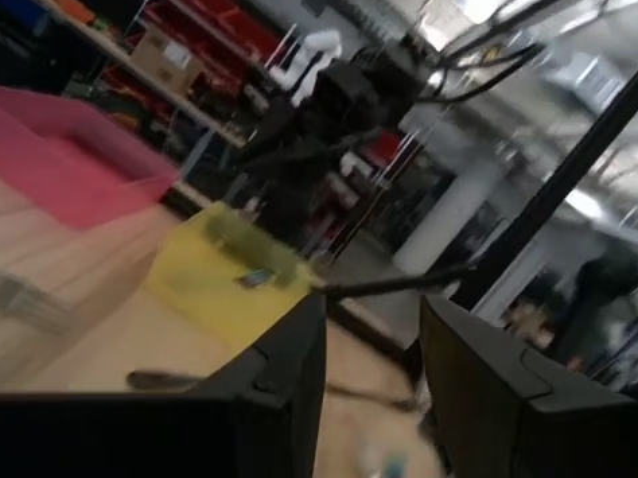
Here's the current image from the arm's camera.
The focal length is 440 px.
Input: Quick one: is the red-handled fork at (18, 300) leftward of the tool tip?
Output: yes
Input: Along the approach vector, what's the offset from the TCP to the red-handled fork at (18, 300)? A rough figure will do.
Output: It's 21 centimetres.
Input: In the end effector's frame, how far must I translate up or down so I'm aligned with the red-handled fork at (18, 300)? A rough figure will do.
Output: Go 11 centimetres down.
